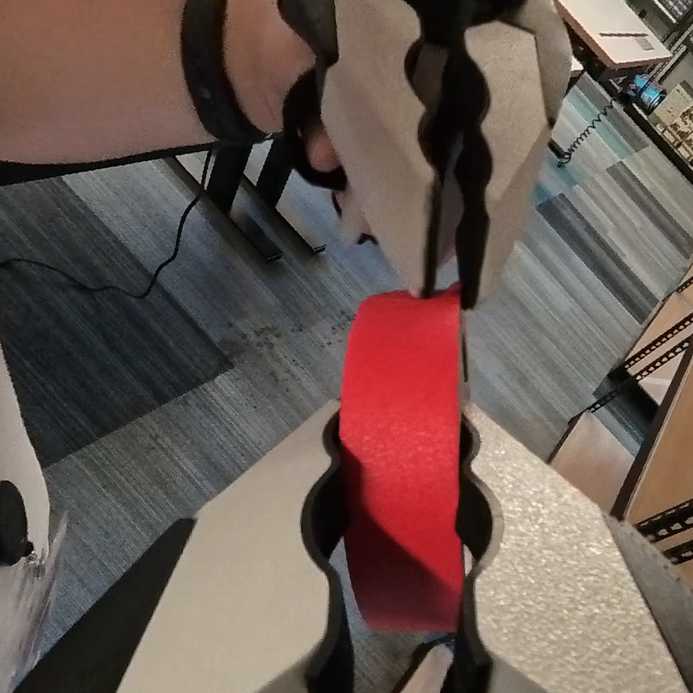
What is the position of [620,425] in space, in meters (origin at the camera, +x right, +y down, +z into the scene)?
(1.269, 0.368, 2.429)

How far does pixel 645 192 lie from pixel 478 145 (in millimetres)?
5086

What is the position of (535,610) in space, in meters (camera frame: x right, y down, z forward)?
(0.026, 0.036, 0.069)

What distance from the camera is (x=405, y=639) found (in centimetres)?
139.3

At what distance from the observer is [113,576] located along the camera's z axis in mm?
1226

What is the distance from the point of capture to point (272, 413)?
1670 millimetres

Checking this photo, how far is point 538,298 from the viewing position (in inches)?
108.74

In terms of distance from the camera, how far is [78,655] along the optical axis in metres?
0.070

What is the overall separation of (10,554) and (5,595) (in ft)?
0.163

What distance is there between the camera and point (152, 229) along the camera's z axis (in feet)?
6.250

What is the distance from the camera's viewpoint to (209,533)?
9.0 cm

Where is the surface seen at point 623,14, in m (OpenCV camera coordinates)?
(1.568, -1.794, 3.365)

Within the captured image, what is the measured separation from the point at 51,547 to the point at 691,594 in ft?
1.719

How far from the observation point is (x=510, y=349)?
2401 mm

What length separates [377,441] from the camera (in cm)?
11.5
